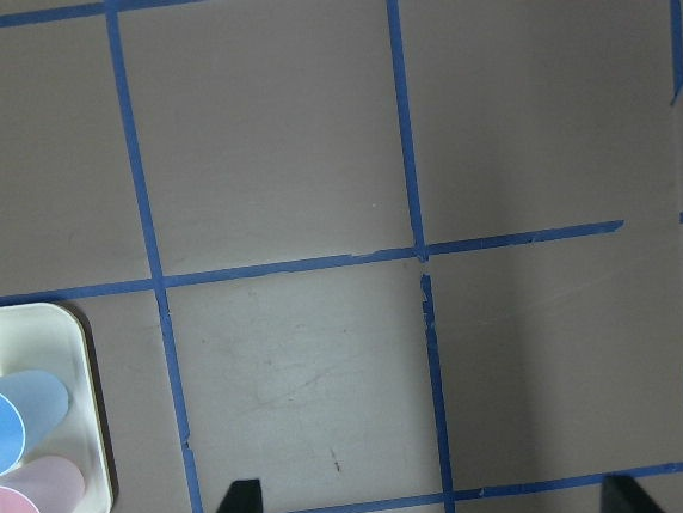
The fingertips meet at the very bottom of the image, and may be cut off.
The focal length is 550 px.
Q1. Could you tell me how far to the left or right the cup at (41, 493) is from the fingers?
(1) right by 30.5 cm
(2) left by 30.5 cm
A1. 2

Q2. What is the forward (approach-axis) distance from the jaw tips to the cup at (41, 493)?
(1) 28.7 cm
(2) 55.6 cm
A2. 1

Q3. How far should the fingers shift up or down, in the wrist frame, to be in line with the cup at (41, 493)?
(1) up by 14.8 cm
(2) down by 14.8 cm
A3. 2

